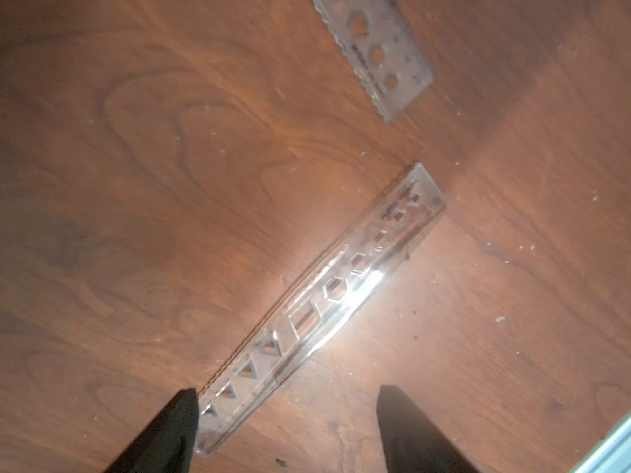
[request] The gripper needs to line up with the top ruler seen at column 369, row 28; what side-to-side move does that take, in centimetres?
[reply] right by 3.7 cm
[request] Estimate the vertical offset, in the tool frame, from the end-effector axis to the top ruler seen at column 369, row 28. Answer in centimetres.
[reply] up by 11.6 cm
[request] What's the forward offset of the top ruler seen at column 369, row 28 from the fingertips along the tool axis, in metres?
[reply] 0.094 m
